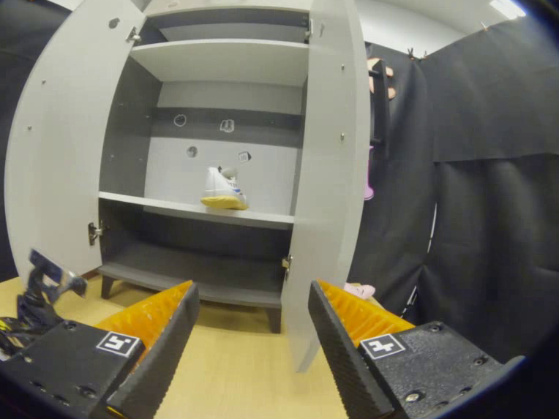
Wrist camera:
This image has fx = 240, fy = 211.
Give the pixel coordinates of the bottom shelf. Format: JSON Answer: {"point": [193, 276]}
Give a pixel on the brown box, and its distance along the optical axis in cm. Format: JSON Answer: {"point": null, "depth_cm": null}
